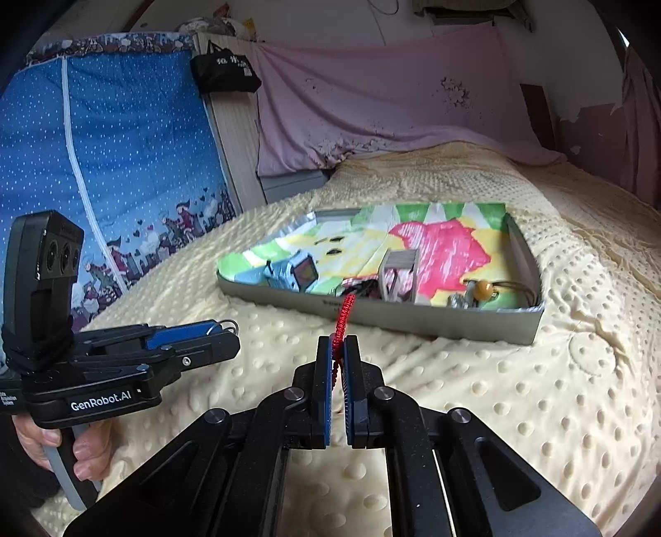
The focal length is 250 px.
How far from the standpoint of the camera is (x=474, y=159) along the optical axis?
83.3 centimetres

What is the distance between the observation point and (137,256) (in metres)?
0.76

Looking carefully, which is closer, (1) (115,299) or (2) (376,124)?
(1) (115,299)

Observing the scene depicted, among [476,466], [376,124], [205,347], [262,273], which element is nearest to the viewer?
[476,466]

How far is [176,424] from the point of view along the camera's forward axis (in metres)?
0.15

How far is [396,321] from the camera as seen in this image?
191 millimetres

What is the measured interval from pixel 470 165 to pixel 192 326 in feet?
3.17

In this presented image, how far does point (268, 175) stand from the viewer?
4.661 feet

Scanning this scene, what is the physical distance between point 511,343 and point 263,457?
0.588 feet

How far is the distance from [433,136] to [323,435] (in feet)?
4.29

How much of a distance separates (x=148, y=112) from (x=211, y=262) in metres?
0.93

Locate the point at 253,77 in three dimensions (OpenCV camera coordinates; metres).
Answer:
(-0.441, -1.133, 1.041)

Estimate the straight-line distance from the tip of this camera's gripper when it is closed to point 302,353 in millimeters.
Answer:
74

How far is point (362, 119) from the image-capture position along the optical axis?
4.130 ft

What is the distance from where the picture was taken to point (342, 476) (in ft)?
0.34

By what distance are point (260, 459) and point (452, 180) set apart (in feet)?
2.52

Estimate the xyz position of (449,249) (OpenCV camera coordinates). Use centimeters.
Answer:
(15.3, -3.9, 30.7)

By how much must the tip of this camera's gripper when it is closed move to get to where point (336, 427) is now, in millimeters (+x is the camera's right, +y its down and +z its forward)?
(2, 50, 1)

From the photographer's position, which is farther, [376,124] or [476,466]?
[376,124]

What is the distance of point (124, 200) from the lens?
692 millimetres

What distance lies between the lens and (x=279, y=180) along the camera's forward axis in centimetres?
142.5

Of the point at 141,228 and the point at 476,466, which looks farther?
the point at 141,228

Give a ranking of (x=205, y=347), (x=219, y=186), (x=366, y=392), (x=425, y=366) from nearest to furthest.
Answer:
(x=366, y=392) < (x=205, y=347) < (x=425, y=366) < (x=219, y=186)

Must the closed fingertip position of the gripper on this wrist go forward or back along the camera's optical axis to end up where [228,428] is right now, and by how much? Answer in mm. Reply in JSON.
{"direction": "back", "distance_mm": 66}

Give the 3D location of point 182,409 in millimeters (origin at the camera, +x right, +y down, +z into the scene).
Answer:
(-118, 103, 156)

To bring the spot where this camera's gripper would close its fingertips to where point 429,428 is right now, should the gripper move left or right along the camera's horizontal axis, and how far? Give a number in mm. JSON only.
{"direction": "right", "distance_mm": 29}

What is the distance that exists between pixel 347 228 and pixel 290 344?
274 mm
